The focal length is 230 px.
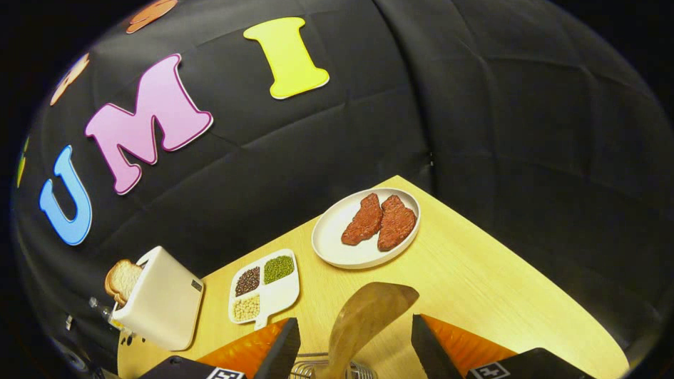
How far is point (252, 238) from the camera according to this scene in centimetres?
61.1

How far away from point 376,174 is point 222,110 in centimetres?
51.9

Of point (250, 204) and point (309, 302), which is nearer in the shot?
point (309, 302)

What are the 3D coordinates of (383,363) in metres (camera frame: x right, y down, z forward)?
(0.047, 0.210, 0.174)

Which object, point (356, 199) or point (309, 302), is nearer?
point (309, 302)

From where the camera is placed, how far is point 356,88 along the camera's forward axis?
25.13 inches

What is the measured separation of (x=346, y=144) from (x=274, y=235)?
1.210 feet

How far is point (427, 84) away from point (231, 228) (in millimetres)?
769

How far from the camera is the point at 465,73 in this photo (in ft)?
1.67

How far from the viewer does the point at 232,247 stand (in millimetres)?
588

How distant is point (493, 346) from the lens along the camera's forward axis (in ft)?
0.21

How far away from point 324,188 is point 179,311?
1.748 feet

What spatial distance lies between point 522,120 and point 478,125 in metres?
0.15

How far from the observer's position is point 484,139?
0.57m

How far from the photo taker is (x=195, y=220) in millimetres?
527

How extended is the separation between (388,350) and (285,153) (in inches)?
21.79

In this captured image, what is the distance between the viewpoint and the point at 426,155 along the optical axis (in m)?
0.81

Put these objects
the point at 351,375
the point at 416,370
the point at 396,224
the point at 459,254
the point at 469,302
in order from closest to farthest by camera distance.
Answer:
the point at 351,375 < the point at 416,370 < the point at 469,302 < the point at 459,254 < the point at 396,224

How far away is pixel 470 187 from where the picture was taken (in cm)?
67.7

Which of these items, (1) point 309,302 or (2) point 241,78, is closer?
(1) point 309,302

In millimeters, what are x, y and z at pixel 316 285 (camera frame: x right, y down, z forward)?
(-35, 171, 331)

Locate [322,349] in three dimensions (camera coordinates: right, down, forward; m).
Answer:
(-0.023, 0.222, 0.219)

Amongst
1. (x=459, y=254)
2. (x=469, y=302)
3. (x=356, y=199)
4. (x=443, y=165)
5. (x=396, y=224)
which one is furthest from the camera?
(x=443, y=165)
